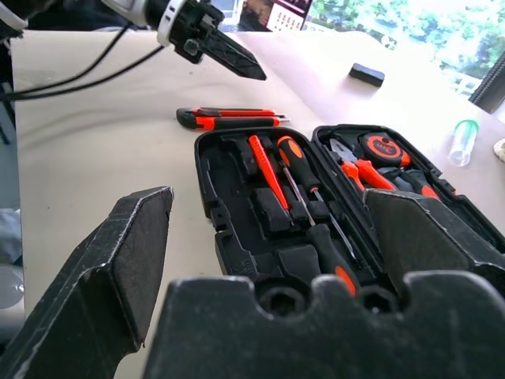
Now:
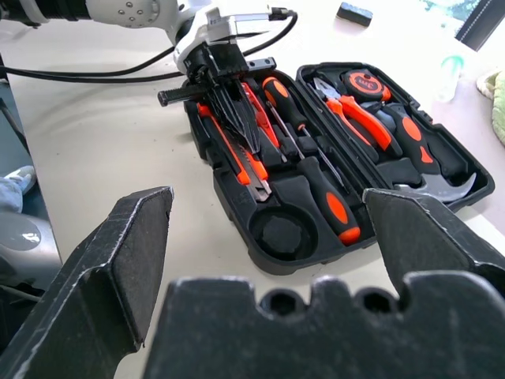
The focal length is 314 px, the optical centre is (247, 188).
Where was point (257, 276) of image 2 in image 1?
hidden
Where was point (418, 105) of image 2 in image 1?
[439, 173]
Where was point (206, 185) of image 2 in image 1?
[207, 248]
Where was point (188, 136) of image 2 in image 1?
[195, 192]
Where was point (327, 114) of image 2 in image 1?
[342, 178]
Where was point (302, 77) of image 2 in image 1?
[318, 138]
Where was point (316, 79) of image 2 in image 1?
[332, 140]
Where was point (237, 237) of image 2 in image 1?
hidden
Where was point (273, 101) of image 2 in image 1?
[286, 161]
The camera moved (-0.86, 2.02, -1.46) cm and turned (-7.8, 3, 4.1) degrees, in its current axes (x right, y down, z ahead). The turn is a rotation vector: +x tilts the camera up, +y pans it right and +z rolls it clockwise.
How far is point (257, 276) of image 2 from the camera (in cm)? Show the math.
Match in image 1: hidden, so can't triangulate
Depth by eye ≈ 24.8 cm
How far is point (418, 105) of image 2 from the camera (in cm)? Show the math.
Match in image 1: (439, 173)
Lens distortion: small
Without the rotation = (439, 173) rotated by (7.8, -3, -4.1) degrees = (417, 118)
Disparity in y = 118 − 105 = 13 px
Pixels from centre = 118 − 188 = -70 px
Depth = (focal length × move down − pixels from centre × move ahead) ÷ disparity = (314 × 2.02 − (-70) × (-1.46)) ÷ 13 = (634.28 − 102.2) ÷ 13 = 532.08 ÷ 13 = 40.9 cm
